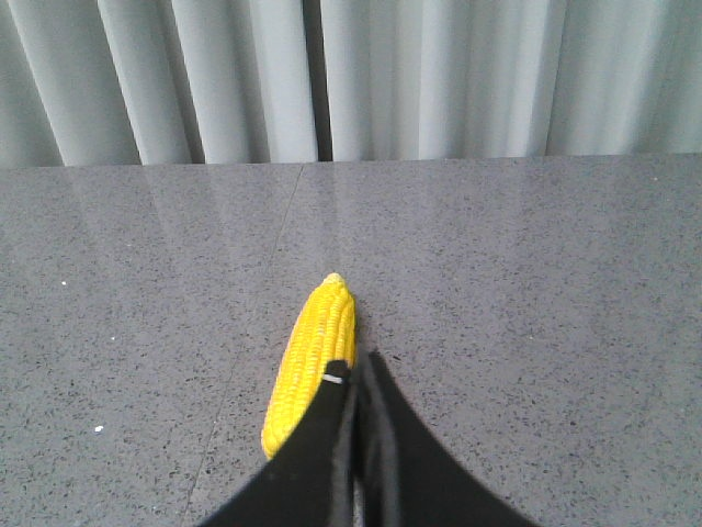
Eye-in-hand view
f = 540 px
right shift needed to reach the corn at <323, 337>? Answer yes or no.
No
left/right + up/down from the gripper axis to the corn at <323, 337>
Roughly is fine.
Left: 2 centimetres; down: 11 centimetres
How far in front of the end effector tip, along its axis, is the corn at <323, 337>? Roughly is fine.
~22 centimetres
